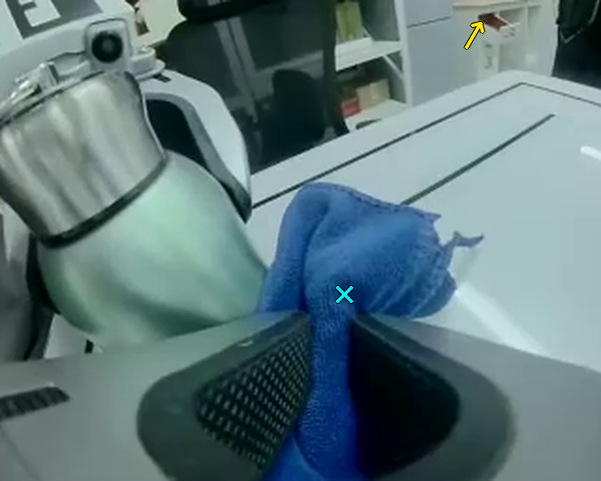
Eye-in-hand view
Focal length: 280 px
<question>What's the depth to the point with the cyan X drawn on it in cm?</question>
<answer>8.6 centimeters or so.</answer>
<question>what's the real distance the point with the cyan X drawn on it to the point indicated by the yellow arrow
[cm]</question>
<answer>The distance is about 255.9 centimeters.</answer>
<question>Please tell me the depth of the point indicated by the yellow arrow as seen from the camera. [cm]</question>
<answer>It's about 150.3 centimeters away.</answer>
